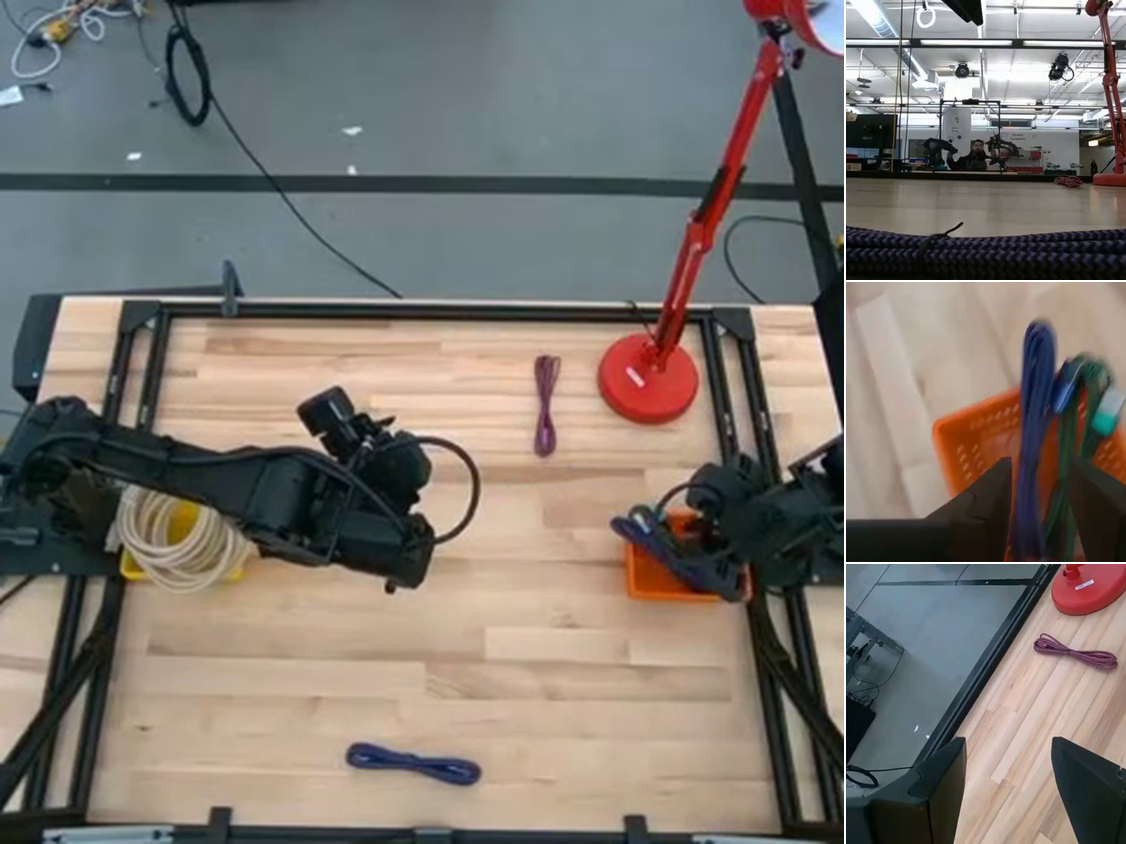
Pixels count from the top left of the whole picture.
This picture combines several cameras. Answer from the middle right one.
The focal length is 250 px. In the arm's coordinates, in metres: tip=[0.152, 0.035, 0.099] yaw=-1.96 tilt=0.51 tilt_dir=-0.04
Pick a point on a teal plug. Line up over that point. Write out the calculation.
Teal plug: pixel (1110, 411)
Where the gripper would land: (1054, 460)
Offset right in the picture ≈ 0.034 m
Offset up in the picture ≈ 0.029 m
Picture right, in the arm's axes = (cos(yaw), sin(yaw)) = (cos(-1.96), sin(-1.96)) = (-0.379, -0.925)
Picture up, in the arm's axes = (-sin(yaw), cos(yaw)) = (0.925, -0.379)
Move = offset right × picture right + offset up × picture up = 0.034 × (-0.379, -0.925) + 0.029 × (0.925, -0.379) = (0.014, -0.042) m
Goal = tip + move = (0.152, 0.035) + (0.014, -0.042) = (0.166, -0.007) m
Length of the move = √(0.014² + (-0.042)²) = 0.044 m
Lined up to begin with (within 0.02 m)? 0.044 ≥ 0.02, so no
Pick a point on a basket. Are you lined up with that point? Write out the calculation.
Basket: pixel (974, 444)
Where the gripper would land: (1054, 460)
Offset right in the picture ≈ -0.059 m
Offset up in the picture ≈ 0.012 m
Picture right, in the arm's axes = (cos(yaw), sin(yaw)) = (cos(-1.96), sin(-1.96)) = (-0.379, -0.925)
Picture up, in the arm's axes = (-sin(yaw), cos(yaw)) = (0.925, -0.379)
Move = offset right × picture right + offset up × picture up = -0.059 × (-0.379, -0.925) + 0.012 × (0.925, -0.379) = (0.033, 0.050) m
Goal = tip + move = (0.152, 0.035) + (0.033, 0.050) = (0.185, 0.085) m
Length of the move = √(0.033² + 0.050²) = 0.060 m
Lined up (within 0.02 m)? 0.060 ≥ 0.02, so no
